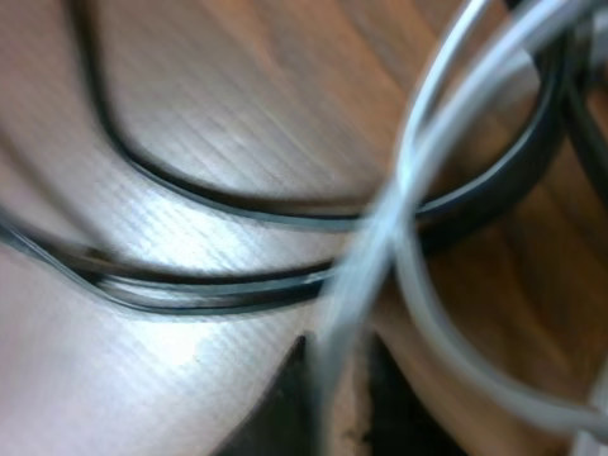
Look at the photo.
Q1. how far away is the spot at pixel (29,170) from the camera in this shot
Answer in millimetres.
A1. Around 124mm.

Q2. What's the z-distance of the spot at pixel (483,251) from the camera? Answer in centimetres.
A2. Roughly 10cm from the viewpoint.

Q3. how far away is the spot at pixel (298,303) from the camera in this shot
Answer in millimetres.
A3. The camera is 116mm from the spot at pixel (298,303).

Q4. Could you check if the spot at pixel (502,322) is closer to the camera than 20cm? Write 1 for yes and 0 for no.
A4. 1

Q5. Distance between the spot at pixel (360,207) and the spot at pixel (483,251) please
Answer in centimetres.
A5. Straight line: 3cm.

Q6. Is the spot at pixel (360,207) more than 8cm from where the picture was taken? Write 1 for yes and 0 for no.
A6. 1

